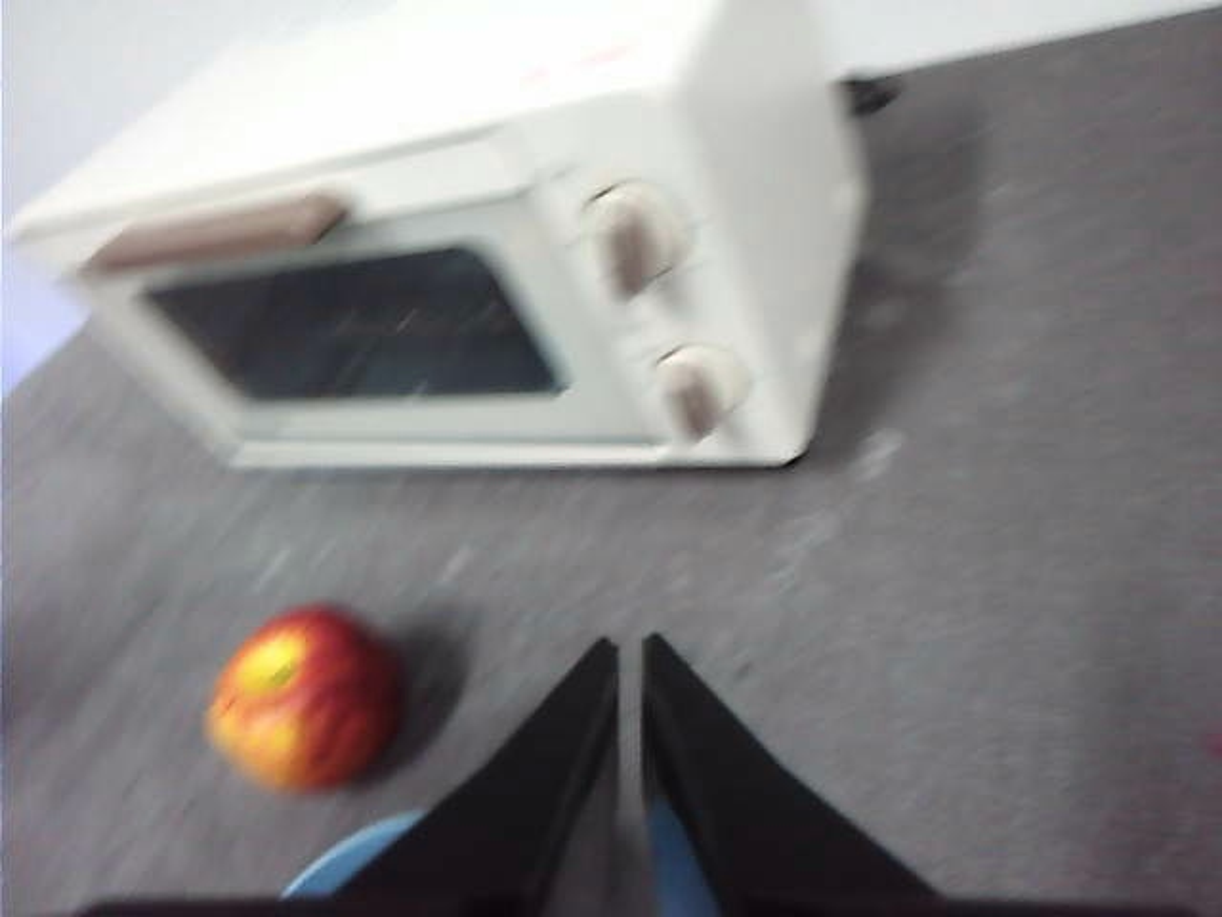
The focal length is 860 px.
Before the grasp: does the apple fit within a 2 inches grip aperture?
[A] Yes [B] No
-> B
